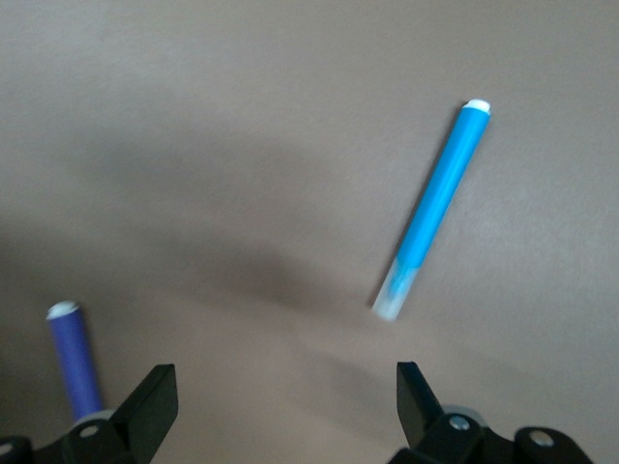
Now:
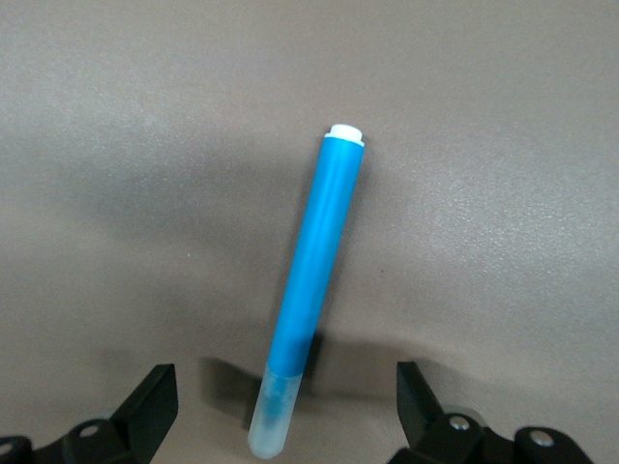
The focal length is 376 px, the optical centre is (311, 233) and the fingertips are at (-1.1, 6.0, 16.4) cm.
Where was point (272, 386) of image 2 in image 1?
[399, 272]
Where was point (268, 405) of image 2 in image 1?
[394, 285]
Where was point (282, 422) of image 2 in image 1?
[400, 299]
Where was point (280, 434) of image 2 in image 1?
[397, 306]
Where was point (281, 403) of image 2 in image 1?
[401, 286]
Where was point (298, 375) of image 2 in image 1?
[417, 269]
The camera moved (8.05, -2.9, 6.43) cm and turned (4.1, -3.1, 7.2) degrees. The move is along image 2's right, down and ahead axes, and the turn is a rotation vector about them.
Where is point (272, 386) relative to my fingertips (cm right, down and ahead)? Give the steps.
In image 1: (399, 272)
Lens distortion: small
Corrected for the turn = (399, 272) rotated by (-4.1, 3.1, -7.2) degrees = (428, 287)
Shift in x = 428 - 272 = 156 px
Pixels from centre = 428 - 311 = 117 px
Depth = (focal length * move right - pixels from centre * move ahead) / shift = (376 * 8.05 - 117 * 6.43) / 156 = (3026.8 - 752.31) / 156 = 2274.49 / 156 = 14.6 cm
Right of the camera = (x - centre x) * depth / focal length = (272 - 311) * 14.6 / 376 = -1.5 cm
Down from the camera = (y - centre y) * depth / focal length = (386 - 233) * 14.6 / 376 = 5.9 cm
Offset = (right, down, depth) - fingertips = (-1.5, 5.9, 14.6) - (-1.1, 6.0, 16.4) = (-0.4, -0.1, -1.8) cm
Between the fingers? yes
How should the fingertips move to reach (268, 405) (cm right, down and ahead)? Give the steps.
In image 1: (394, 285)
Lens distortion: small
Corrected for the turn = (394, 285) rotated by (-4.1, 3.1, -7.2) degrees = (424, 301)
Shift in x = 424 - 268 = 156 px
Pixels from centre = 424 - 311 = 113 px
Depth = (focal length * move right - pixels from centre * move ahead) / shift = (376 * 8.05 - 113 * 6.43) / 156 = (3026.8 - 726.59) / 156 = 2300.21 / 156 = 14.7 cm
Right of the camera = (x - centre x) * depth / focal length = (268 - 311) * 14.7 / 376 = -1.7 cm
Down from the camera = (y - centre y) * depth / focal length = (405 - 233) * 14.7 / 376 = 6.7 cm
Offset = (right, down, depth) - fingertips = (-1.7, 6.7, 14.7) - (-1.1, 6.0, 16.4) = (-0.6, 0.7, -1.7) cm
Between the fingers? yes
